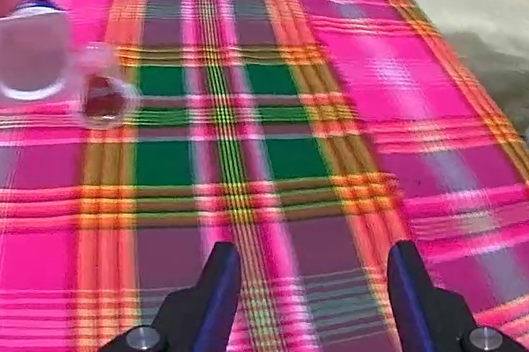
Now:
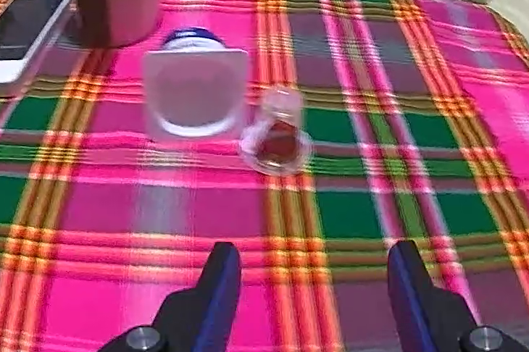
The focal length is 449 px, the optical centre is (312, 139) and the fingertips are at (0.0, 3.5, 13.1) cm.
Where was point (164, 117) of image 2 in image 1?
[5, 84]
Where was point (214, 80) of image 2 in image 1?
[44, 44]
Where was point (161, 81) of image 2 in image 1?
[0, 51]
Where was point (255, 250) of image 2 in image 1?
[66, 198]
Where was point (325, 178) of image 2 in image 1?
[146, 130]
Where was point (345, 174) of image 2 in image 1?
[167, 125]
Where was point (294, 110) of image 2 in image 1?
[109, 65]
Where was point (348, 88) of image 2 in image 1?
[191, 45]
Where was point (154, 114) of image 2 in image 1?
out of view
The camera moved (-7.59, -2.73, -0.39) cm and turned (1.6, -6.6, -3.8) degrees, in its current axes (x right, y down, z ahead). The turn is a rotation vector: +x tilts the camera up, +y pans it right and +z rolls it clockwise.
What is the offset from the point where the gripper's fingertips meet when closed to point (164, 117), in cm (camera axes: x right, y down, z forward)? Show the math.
Same point in image 1: (5, 84)
Lens distortion: too large to triangulate
Depth by eye ≈ 26.0 cm
Right of the camera ≈ -8.9 cm
Down from the camera ≈ -1.3 cm
From the fingertips = (right, down, depth) - fingertips = (-8.9, -1.3, 26.0) - (0.0, 3.5, 13.1) = (-8.9, -4.8, 12.9) cm
If I closed now, would that point be between the fingertips? no
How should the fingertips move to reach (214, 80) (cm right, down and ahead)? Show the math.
Same point in image 1: (44, 44)
Lens distortion: too large to triangulate
Depth by eye ≈ 25.6 cm
Right of the camera ≈ -5.7 cm
Down from the camera ≈ -3.5 cm
From the fingertips = (right, down, depth) - fingertips = (-5.7, -3.5, 25.6) - (0.0, 3.5, 13.1) = (-5.7, -7.0, 12.5) cm
If I closed now, would that point be between the fingertips? no
